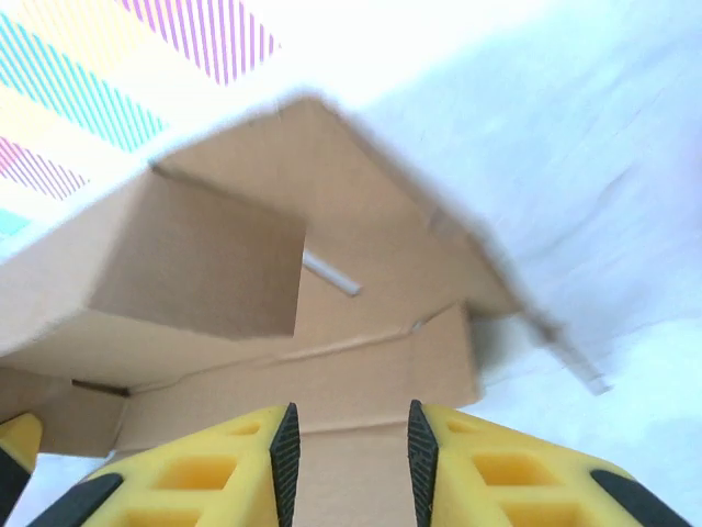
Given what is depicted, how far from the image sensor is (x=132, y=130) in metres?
0.502

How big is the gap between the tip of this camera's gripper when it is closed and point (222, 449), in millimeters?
32

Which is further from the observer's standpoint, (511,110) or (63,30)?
(63,30)

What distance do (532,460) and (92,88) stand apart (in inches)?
20.67

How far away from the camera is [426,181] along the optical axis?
26.1 centimetres

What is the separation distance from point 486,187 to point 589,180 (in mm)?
50

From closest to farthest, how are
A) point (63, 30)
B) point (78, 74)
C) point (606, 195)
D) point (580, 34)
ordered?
point (606, 195) < point (580, 34) < point (63, 30) < point (78, 74)

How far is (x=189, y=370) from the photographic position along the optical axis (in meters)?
0.316

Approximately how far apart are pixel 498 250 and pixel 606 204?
0.171 feet

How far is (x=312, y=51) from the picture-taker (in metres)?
0.375

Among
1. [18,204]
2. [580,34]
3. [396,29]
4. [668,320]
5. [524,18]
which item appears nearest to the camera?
[668,320]

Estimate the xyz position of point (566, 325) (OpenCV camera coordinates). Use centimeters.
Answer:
(9.9, 2.7, 19.1)

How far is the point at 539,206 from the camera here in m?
0.216

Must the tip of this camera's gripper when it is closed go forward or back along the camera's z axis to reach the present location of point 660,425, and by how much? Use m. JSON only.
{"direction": "forward", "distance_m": 0.069}

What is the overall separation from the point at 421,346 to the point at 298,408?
87mm

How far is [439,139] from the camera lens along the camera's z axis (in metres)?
0.265

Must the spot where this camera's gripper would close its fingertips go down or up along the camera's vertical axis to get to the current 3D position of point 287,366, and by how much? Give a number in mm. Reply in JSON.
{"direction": "down", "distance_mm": 30}

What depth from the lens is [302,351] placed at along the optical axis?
272mm

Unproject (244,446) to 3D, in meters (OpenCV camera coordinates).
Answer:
(-0.017, 0.030, 0.071)

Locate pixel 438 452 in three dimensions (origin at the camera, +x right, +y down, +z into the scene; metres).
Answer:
(0.014, 0.029, 0.067)

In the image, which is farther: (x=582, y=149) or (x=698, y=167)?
(x=582, y=149)

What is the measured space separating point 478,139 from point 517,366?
129 millimetres

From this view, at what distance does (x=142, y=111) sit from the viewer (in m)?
0.476

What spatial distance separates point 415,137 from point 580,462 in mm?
241

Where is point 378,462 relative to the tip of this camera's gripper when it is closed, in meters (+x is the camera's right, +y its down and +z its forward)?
(0.015, 0.066, 0.127)

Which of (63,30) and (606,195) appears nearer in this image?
(606,195)

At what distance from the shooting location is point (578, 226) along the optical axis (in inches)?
7.96
